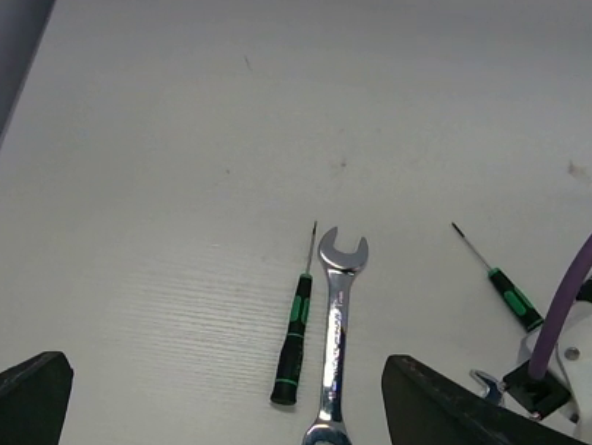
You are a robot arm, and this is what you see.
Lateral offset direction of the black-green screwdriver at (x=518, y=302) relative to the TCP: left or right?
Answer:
right
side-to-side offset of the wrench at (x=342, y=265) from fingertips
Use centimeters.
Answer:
right: 7.6 cm
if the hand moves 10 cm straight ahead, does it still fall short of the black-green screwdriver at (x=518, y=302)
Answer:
yes
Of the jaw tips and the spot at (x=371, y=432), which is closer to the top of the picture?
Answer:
the jaw tips
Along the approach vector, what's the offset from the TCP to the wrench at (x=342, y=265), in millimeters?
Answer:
~213 mm
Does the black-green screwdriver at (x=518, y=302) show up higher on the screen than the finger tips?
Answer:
yes
